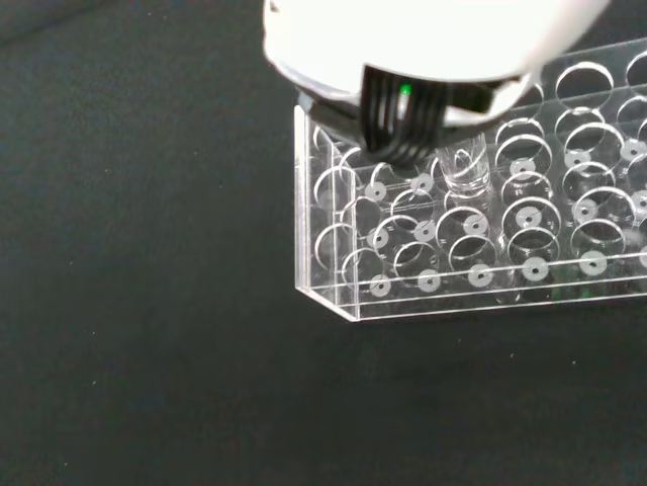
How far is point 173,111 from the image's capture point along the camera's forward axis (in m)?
0.375

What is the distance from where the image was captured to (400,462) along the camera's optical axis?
27.8cm

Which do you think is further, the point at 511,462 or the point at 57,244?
the point at 57,244

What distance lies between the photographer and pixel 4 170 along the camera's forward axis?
1.341 ft

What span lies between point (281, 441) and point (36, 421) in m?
0.149

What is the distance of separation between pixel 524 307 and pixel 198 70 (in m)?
0.235

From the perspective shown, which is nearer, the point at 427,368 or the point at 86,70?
the point at 427,368

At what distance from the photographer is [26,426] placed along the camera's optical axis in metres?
0.350

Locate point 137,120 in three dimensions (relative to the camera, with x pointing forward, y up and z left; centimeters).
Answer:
(38.2, 7.6, 11.6)

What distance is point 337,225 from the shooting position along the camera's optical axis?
0.284 meters

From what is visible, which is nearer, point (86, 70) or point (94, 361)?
point (94, 361)

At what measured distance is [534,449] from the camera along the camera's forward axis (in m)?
0.262

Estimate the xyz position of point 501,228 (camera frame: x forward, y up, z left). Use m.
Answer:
(0.287, 0.007, -0.081)

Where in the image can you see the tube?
(462, 168)

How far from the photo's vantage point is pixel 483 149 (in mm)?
298

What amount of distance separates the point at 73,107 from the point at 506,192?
0.919 feet

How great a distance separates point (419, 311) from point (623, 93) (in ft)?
0.449

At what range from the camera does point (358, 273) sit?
0.301m

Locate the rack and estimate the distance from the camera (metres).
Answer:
[454,273], 0.289 metres
